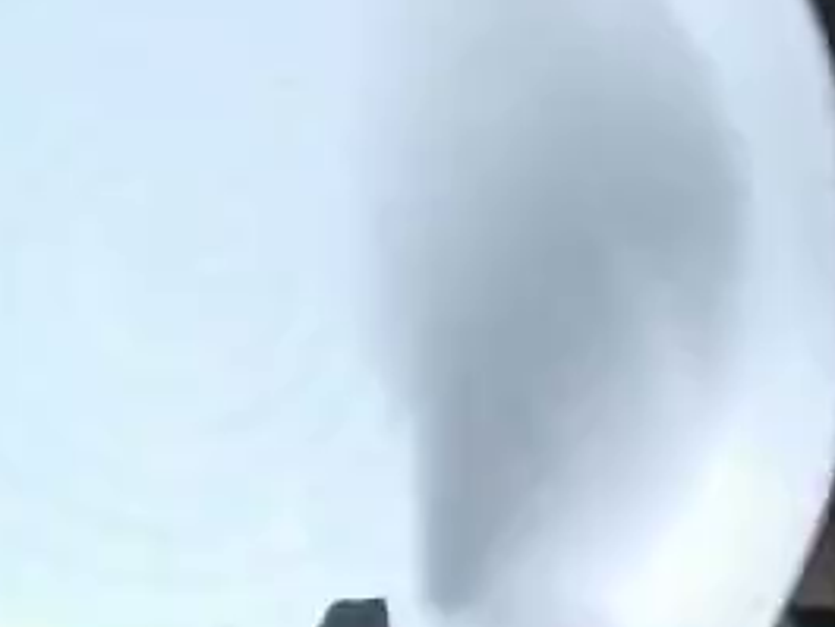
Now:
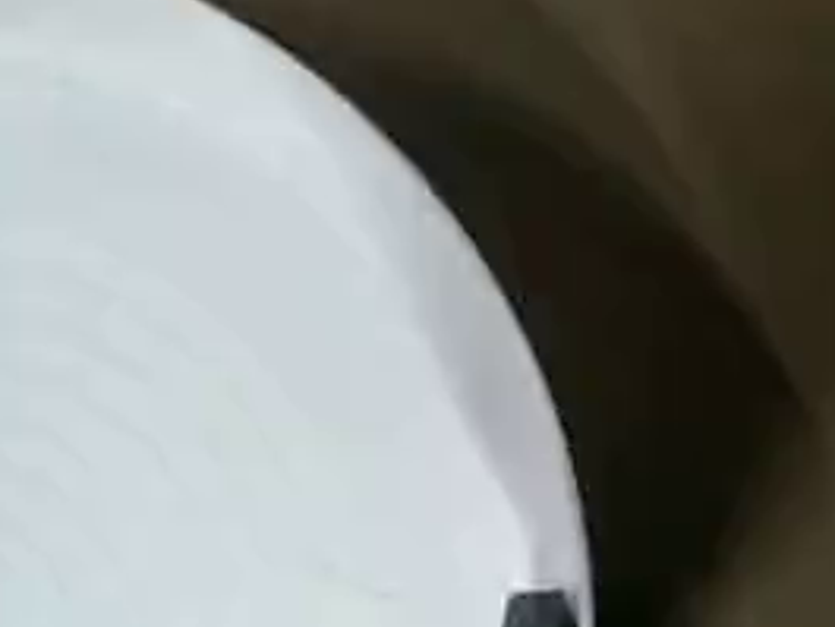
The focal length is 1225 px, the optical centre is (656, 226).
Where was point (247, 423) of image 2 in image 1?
[392, 325]
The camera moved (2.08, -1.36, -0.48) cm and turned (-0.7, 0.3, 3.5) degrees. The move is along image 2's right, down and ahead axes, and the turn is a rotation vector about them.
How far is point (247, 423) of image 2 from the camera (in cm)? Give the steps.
Match in image 1: (392, 325)
Lens distortion: small
Without the rotation = (392, 325) rotated by (0.7, -0.3, -3.5) degrees = (392, 326)
Disparity in x = 392 - 247 = 145 px
Pixels from centre = 392 - 656 = -264 px
Depth = (focal length · move right - pixels from centre · move ahead) / disparity = (1225 · 2.08 - (-264) · (-0.48)) / 145 = (2548 - 126.72) / 145 = 2421.28 / 145 = 16.7 cm
